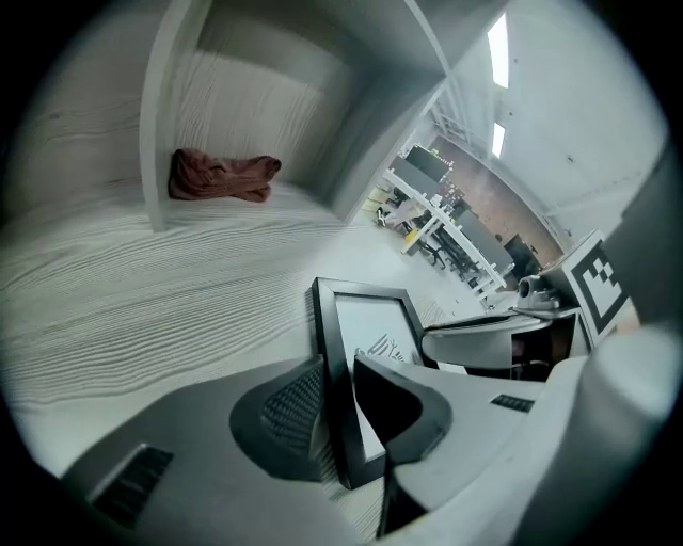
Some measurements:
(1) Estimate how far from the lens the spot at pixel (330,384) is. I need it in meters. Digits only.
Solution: 0.104
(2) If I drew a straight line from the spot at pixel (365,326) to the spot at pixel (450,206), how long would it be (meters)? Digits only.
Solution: 2.508
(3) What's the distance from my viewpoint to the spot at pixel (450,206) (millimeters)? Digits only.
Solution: 1885
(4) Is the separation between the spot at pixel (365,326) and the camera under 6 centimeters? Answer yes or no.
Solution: No.
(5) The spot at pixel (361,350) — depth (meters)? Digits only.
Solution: 0.125
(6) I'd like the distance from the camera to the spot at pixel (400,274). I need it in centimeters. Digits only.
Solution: 25.1
